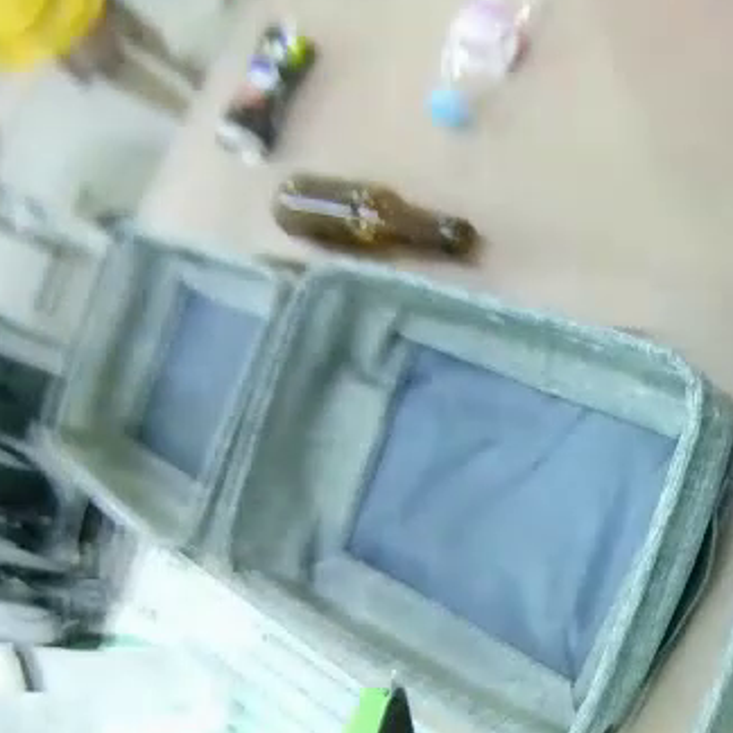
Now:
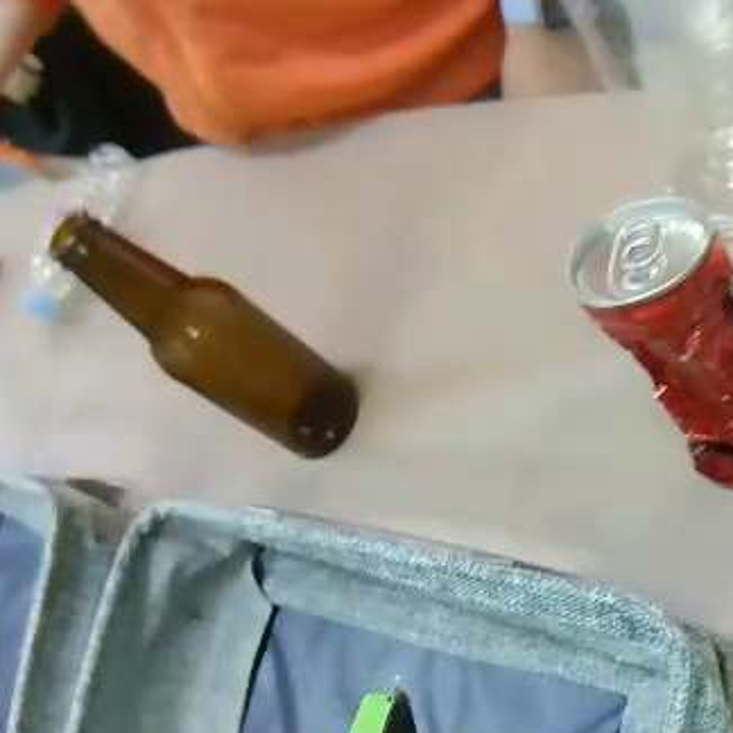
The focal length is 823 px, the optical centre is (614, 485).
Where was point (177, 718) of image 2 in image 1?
out of view
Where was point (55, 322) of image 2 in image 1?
[454, 127]
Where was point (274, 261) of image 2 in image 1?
out of view
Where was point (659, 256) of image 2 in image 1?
out of view
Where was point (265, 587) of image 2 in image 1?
out of view
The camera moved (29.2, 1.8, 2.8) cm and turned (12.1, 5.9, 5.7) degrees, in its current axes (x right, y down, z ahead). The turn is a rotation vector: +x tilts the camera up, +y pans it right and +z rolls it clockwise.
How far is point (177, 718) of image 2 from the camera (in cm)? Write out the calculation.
Same point in image 1: out of view, so can't triangulate
Estimated depth ≈ 38.3 cm
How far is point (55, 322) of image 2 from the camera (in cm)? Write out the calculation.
Same point in image 1: (454, 127)
Lens distortion: too large to triangulate
Estimated depth ≈ 62.0 cm
